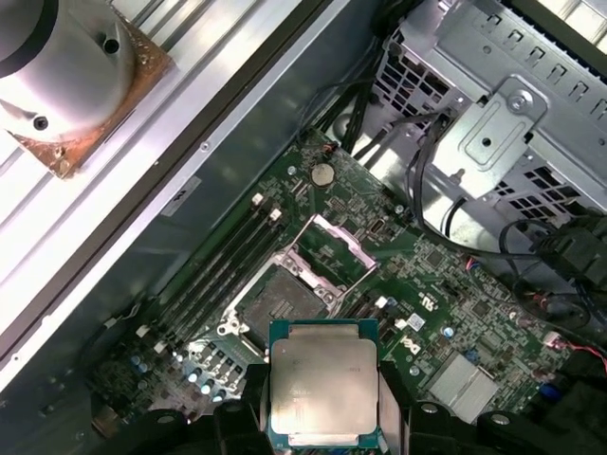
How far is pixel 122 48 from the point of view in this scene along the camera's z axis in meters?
0.340

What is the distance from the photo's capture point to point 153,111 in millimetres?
367

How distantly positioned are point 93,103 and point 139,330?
0.203 meters

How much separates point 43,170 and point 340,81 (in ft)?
0.972

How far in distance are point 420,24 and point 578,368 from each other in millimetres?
301

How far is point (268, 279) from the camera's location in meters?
0.328

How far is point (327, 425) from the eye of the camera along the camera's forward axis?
149 mm

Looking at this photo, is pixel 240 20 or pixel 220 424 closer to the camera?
pixel 220 424

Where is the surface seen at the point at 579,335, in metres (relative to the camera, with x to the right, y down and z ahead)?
(0.239, 0.089, 0.319)

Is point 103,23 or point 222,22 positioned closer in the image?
point 103,23

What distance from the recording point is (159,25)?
373 mm

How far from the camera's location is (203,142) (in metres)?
0.187

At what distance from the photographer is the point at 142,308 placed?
325 mm

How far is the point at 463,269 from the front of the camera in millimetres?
329

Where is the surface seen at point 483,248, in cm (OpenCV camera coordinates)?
(16.7, 1.6, 34.4)

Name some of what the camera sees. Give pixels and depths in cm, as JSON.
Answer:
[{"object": "cpu", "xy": [322, 383], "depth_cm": 15.0}]

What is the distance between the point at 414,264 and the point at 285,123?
164 millimetres

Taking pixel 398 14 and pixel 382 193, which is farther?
pixel 382 193
